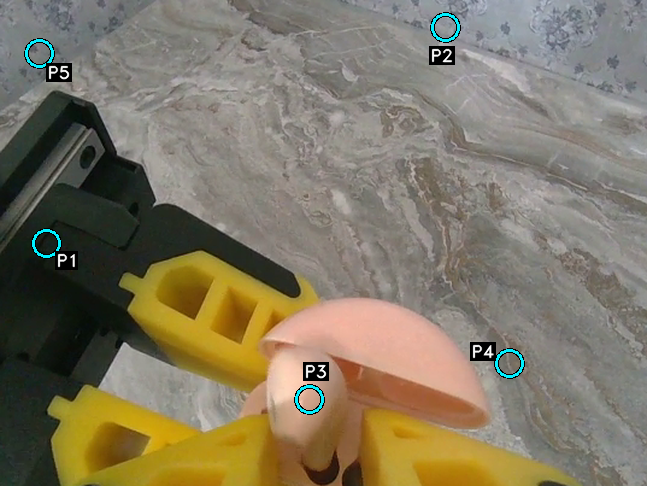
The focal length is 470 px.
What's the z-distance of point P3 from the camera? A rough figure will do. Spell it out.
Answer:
seventy-eight millimetres
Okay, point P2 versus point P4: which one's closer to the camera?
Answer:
point P4
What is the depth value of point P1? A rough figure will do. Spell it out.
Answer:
one hundred eighteen millimetres
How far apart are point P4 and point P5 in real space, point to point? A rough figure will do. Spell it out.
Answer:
six hundred sixty-nine millimetres
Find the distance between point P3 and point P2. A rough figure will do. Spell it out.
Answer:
five hundred forty-seven millimetres
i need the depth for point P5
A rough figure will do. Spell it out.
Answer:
six hundred fourteen millimetres
